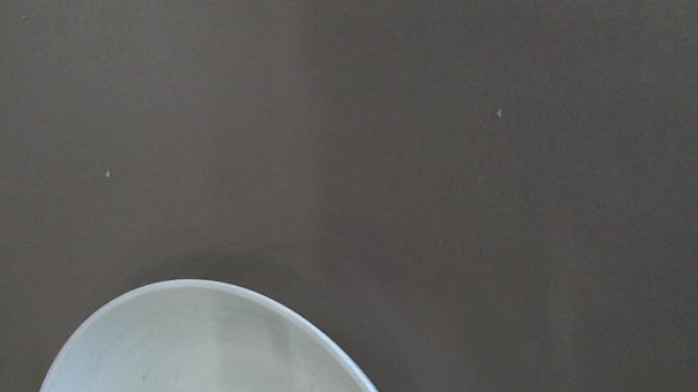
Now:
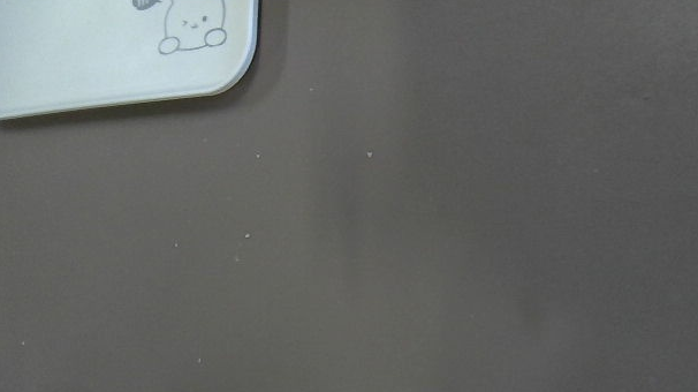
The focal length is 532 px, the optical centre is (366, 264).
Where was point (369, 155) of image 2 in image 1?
out of view
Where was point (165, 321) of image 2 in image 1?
[415, 63]
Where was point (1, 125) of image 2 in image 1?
out of view
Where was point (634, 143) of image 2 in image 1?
out of view
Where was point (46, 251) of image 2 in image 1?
[150, 10]
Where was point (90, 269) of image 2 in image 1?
[241, 13]
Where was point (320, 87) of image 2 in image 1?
out of view
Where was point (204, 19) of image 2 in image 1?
out of view
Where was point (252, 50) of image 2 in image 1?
out of view
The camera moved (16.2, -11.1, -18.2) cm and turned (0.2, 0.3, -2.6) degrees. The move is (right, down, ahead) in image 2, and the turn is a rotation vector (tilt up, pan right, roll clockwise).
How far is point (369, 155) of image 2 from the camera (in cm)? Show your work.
Match in image 1: out of view, so can't triangulate
Estimated depth ≈ 31.5 cm
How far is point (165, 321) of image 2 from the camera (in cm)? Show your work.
Match in image 1: (415, 63)
Lens distortion: small
With the camera's turn undone = (415, 63) rotated by (-0.2, -0.3, 2.6) degrees = (421, 68)
Disparity in x = 421 - 165 = 256 px
Pixels from centre = 421 - 366 = 55 px
Depth = (focal length * move right - pixels from centre * move ahead) / disparity = (532 * 16.2 - 55 * (-18.2)) / 256 = (8618.4 - (-1001)) / 256 = 9619.4 / 256 = 37.6 cm
